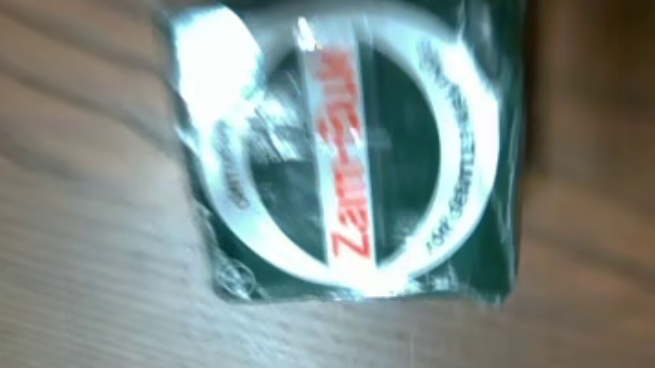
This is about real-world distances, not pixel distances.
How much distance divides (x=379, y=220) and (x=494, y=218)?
0.071ft

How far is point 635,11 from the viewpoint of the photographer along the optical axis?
4.68 inches

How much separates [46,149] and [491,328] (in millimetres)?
121

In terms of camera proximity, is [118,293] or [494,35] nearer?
[494,35]

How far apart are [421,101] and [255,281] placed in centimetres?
5.0

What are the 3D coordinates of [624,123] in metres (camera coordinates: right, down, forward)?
(0.062, -0.012, 0.128)

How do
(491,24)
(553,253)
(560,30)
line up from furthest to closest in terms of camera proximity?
(553,253) > (560,30) > (491,24)

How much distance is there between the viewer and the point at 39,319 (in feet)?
0.555

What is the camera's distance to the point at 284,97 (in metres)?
0.106

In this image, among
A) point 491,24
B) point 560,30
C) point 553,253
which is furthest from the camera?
point 553,253

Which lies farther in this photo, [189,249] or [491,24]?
[189,249]

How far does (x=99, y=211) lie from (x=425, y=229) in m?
0.086

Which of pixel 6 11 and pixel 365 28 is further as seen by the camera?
pixel 6 11

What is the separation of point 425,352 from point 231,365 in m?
0.055

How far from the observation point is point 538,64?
12.5 centimetres

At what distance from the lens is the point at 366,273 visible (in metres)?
0.118

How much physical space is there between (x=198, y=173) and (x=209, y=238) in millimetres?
15

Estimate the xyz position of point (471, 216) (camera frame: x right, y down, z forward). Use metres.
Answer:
(0.027, 0.006, 0.113)

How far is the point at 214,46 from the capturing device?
10.5cm

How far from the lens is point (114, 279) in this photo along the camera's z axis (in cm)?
16.0

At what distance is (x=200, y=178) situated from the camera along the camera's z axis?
11.6 centimetres

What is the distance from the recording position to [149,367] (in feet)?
0.563

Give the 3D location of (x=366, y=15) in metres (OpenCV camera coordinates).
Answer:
(0.006, -0.028, 0.100)
